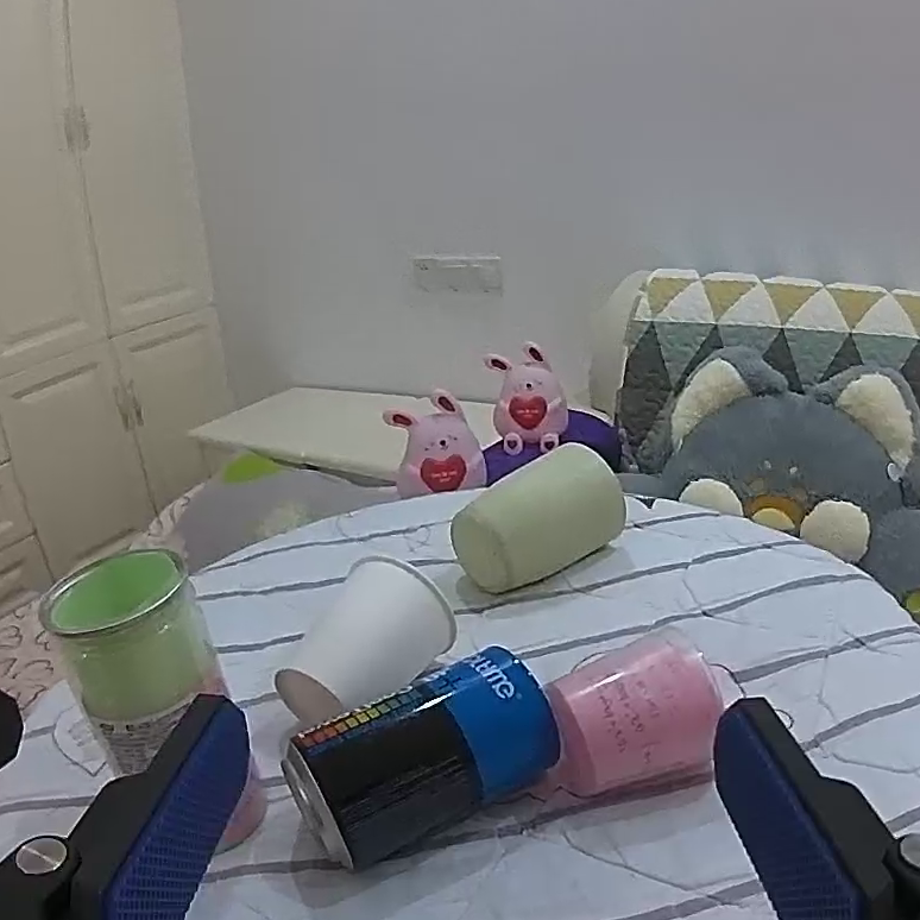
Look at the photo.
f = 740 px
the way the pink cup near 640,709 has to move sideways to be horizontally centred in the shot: left.
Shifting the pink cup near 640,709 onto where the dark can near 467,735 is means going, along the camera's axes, 3 inches to the left, 0 inches down and 0 inches back.
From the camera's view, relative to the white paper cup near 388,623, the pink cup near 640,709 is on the right.
